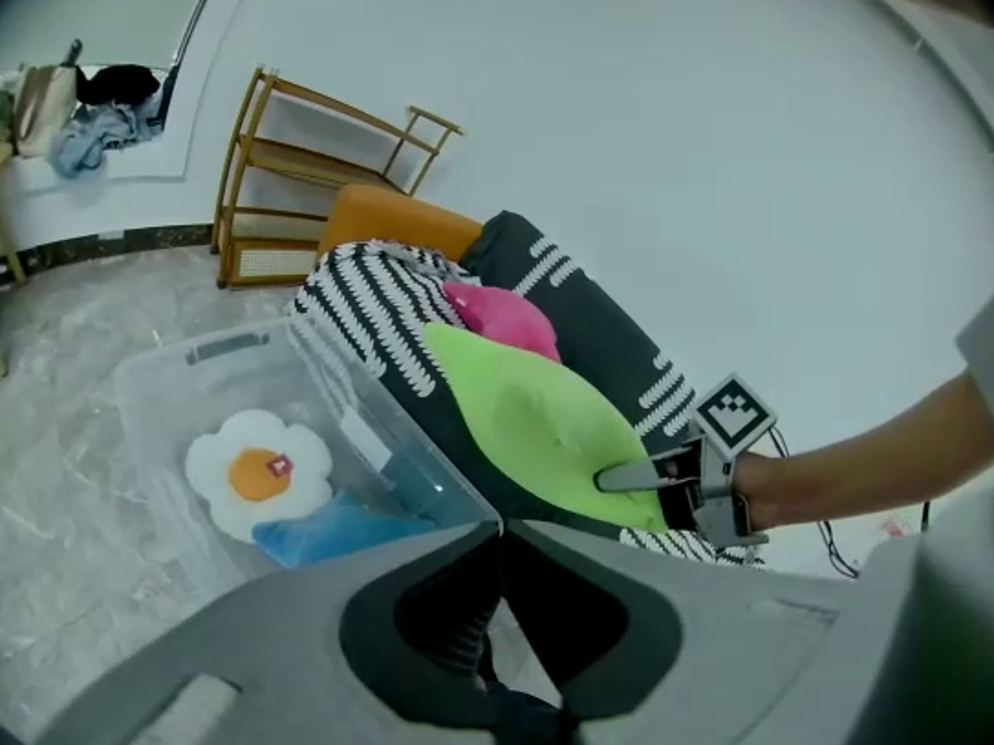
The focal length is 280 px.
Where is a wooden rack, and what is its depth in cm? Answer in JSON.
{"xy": [260, 244], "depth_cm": 70.8}
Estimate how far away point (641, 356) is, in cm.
91.3
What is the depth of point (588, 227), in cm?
93.2
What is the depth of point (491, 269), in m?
1.018
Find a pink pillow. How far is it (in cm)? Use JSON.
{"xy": [493, 313], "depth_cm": 60.2}
